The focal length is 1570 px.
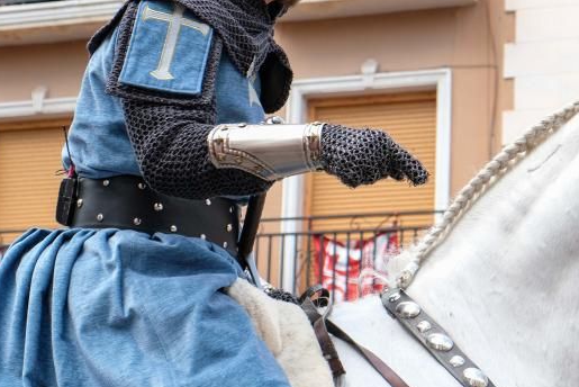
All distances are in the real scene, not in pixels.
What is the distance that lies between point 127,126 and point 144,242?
275 millimetres

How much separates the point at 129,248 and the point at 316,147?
53 cm

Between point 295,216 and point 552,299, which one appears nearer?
point 552,299

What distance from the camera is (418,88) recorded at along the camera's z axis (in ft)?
45.5

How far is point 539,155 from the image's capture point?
158 inches

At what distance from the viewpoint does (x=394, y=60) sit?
13.9m

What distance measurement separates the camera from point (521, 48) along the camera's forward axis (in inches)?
532

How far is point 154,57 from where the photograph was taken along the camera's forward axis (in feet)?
12.2

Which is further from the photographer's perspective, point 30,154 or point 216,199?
point 30,154

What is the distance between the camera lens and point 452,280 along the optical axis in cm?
391

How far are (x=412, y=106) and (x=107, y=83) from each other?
33.7 feet

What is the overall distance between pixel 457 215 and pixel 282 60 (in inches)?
26.2

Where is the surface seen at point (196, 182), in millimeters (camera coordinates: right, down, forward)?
(-213, -25, 3613)

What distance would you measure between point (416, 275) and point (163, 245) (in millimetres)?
688

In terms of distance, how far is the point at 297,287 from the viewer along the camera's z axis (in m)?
13.5

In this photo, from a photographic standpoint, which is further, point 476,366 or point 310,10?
point 310,10

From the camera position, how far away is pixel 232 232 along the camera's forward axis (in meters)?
4.02

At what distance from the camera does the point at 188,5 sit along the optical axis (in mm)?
3808

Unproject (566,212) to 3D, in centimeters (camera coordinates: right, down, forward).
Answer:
(68, 5, 386)

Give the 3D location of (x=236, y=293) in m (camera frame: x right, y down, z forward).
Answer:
(-0.13, 0.24, 3.77)

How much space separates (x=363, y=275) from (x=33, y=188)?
11238 millimetres
